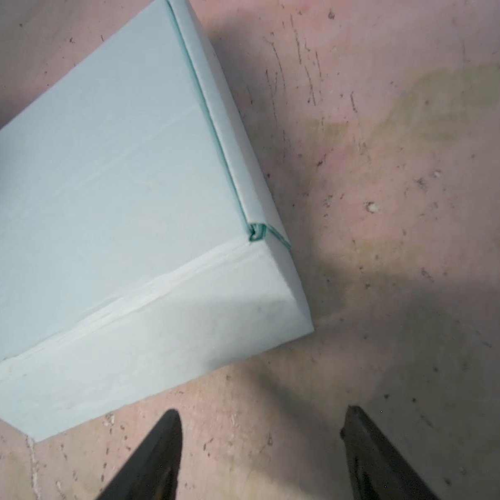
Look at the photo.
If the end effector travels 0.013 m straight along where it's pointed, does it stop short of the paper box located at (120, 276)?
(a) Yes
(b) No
(a) Yes

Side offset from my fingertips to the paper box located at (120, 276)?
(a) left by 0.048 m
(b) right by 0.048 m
(a) left by 0.048 m

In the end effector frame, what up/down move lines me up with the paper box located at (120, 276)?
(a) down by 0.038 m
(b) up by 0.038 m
(b) up by 0.038 m

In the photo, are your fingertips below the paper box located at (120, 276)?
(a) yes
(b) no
(a) yes

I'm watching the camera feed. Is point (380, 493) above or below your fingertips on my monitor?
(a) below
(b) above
(a) below

